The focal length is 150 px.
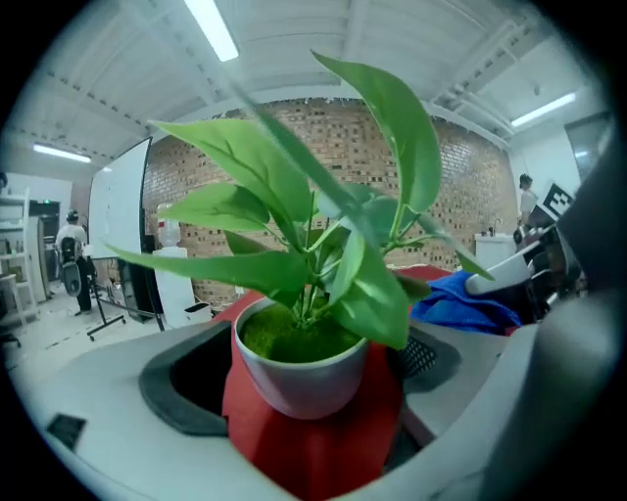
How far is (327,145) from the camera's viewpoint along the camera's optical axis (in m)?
1.53

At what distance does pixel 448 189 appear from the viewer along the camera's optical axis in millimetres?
1585

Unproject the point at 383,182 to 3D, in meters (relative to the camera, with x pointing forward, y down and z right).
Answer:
(1.563, -0.787, 0.796)

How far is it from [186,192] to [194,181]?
189 mm

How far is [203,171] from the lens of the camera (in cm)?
155.6

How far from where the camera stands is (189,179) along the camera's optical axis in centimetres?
156.4

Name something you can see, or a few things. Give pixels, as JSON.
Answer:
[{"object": "small white flower pot", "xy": [299, 378]}]

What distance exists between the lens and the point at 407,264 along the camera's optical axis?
1655 millimetres

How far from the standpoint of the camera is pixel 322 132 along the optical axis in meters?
1.52

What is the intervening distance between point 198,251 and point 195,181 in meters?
0.95

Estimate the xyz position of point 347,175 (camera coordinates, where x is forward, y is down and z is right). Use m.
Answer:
(1.554, -0.836, 0.359)

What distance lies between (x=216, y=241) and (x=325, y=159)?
1628 millimetres

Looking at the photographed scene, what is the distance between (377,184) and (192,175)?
7.897 feet

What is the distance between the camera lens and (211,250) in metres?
1.64

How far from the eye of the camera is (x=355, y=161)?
1543mm
